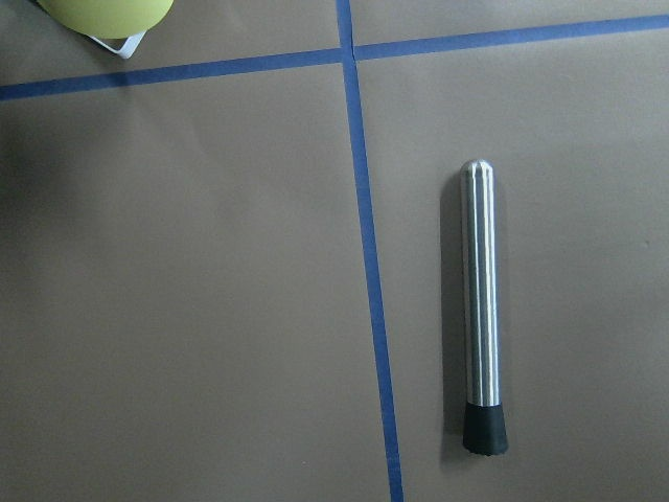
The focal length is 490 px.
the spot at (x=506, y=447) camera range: 13.7 inches
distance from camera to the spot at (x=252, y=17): 13.2 inches
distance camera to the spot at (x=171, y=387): 14.0 inches
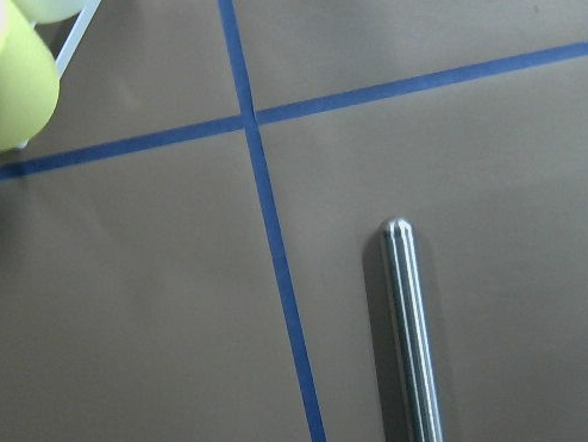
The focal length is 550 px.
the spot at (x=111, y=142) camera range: 14.6 inches
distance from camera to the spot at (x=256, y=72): 14.7 inches
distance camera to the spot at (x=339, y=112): 14.7 inches
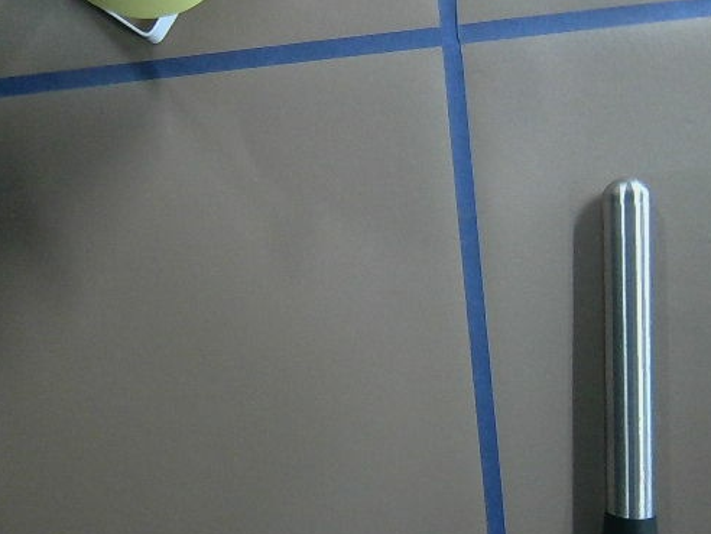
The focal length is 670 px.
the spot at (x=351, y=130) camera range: 14.0 inches
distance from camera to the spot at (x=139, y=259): 14.2 inches
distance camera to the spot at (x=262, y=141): 14.1 inches
